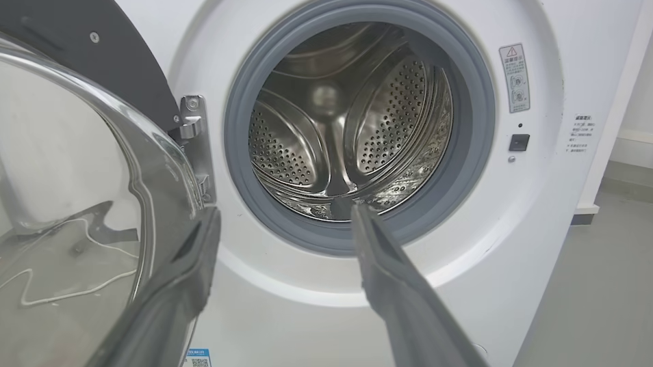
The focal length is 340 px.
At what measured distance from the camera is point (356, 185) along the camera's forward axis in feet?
2.91

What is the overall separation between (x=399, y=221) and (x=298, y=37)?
0.29 meters

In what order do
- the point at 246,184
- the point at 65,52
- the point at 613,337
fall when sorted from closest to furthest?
the point at 65,52
the point at 246,184
the point at 613,337

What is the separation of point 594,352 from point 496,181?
56.4cm

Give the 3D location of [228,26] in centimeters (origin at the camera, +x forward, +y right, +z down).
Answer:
(36.9, -11.0, -17.5)

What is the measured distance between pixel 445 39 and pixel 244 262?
1.270 ft

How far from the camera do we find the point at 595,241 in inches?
45.01

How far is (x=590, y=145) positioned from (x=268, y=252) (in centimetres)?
44.3

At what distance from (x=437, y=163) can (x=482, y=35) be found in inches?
6.82

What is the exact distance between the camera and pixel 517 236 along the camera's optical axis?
49.3 cm

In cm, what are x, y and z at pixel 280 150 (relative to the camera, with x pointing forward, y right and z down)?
(81.1, -11.4, -8.1)

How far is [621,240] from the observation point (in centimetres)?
115.4

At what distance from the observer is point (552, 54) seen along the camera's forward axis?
406mm

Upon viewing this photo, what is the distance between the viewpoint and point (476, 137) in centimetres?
45.0

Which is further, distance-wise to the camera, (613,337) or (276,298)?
(613,337)

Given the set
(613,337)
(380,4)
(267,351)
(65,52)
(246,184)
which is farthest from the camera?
(613,337)

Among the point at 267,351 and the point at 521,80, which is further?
the point at 267,351

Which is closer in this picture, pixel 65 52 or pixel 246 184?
pixel 65 52

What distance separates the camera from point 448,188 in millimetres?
482

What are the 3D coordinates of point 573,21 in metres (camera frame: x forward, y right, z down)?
(0.387, 0.267, -0.176)

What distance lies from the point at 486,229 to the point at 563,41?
0.831 ft

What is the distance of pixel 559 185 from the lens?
1.531 feet

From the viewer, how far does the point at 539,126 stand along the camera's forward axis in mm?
449
